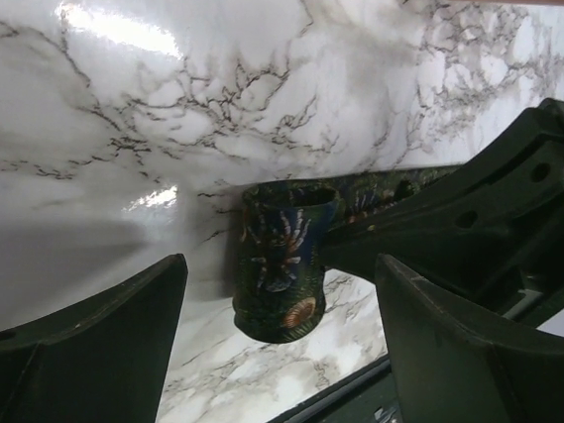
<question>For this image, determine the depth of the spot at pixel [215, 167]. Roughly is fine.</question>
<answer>Roughly 17 cm.</answer>
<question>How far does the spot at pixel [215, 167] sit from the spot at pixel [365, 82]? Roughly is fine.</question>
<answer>Roughly 11 cm.</answer>
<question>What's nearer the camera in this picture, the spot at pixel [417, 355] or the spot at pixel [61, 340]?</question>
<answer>The spot at pixel [61, 340].</answer>
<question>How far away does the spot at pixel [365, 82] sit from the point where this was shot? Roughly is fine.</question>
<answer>Roughly 23 cm.</answer>
